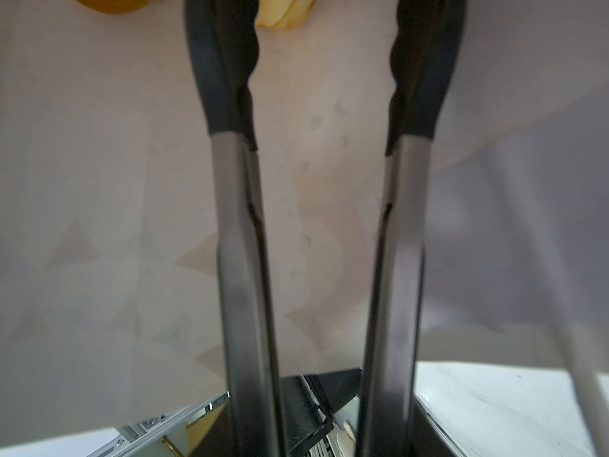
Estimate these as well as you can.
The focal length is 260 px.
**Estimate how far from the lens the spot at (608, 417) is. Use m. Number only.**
0.097

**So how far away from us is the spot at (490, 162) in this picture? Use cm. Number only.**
9.9

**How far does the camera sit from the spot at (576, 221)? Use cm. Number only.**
8.1

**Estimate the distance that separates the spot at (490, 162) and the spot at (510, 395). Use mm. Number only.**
124

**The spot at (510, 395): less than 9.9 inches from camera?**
Yes.

